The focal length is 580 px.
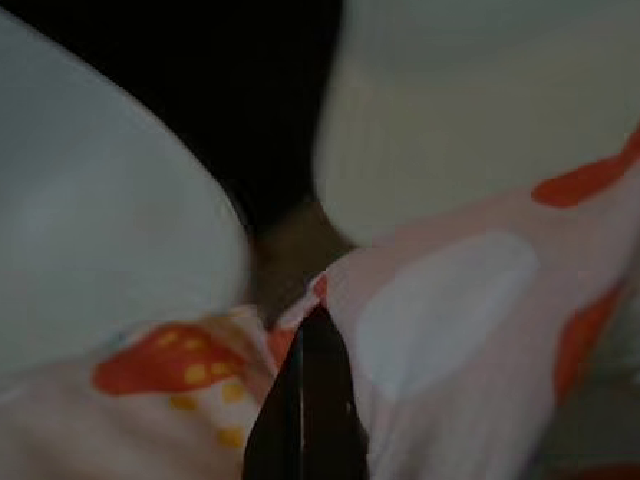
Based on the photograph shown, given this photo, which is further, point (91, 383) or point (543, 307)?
point (91, 383)

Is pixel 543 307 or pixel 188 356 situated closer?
pixel 543 307

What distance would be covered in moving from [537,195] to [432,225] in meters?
0.015

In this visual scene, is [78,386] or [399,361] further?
[78,386]

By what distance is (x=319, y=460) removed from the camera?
67 mm

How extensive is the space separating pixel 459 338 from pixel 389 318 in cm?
1.0

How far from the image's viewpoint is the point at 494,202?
88mm

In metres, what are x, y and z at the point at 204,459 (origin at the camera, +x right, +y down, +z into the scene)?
(-0.022, 0.041, 0.108)

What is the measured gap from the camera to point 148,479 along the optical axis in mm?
103

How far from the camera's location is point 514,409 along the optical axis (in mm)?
64

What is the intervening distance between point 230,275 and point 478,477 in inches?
21.25

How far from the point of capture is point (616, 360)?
0.255 feet

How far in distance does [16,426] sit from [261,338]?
2.18 inches

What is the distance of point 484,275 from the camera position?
0.074m

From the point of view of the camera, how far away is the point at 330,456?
0.220 ft

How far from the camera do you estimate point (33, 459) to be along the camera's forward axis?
0.360 feet

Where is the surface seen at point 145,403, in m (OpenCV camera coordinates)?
(-0.037, 0.035, 0.123)

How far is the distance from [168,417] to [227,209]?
0.517 metres

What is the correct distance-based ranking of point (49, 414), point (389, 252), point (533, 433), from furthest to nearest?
1. point (49, 414)
2. point (389, 252)
3. point (533, 433)

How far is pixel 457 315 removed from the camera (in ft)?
0.236

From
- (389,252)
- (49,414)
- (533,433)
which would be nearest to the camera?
(533,433)

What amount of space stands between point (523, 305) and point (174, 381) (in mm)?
83

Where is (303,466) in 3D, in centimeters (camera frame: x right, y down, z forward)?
(-0.2, 2.6, 6.6)
